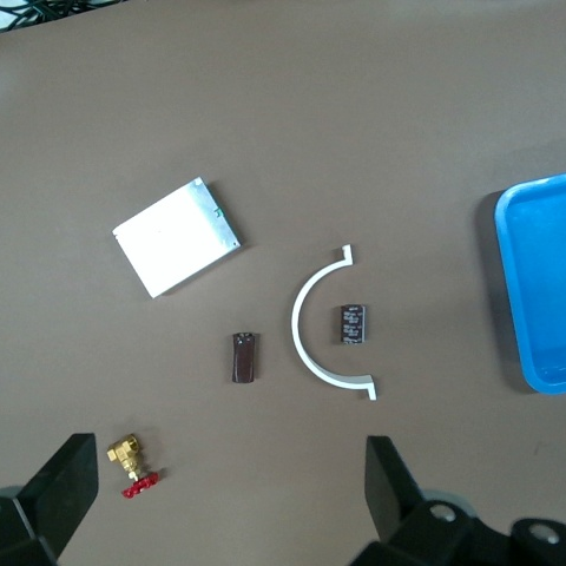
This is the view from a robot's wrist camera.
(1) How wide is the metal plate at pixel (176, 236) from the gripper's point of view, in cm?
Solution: 13.1cm.
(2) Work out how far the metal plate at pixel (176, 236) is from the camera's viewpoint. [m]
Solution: 0.565m.
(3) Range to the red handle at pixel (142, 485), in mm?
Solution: 607mm.
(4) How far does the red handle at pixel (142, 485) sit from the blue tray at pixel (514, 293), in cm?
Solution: 53.6cm.
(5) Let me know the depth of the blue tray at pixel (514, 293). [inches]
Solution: 21.8in.
